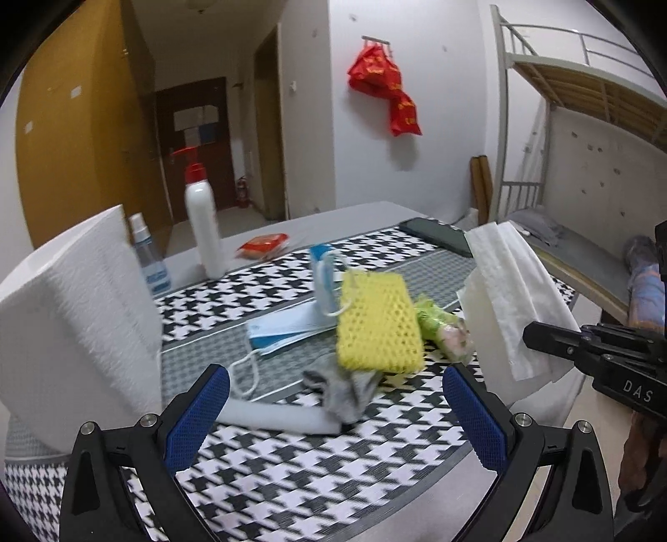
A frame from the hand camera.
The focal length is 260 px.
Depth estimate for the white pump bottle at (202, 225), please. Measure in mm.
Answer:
312 mm
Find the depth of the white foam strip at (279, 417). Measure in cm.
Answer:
17.4 cm
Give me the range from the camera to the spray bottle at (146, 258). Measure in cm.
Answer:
31.0 cm
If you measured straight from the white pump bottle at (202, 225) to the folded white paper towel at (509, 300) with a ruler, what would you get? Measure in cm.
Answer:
35.8 cm
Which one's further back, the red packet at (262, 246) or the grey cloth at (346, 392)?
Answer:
the red packet
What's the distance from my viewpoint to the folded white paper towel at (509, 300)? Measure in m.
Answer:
0.151 m
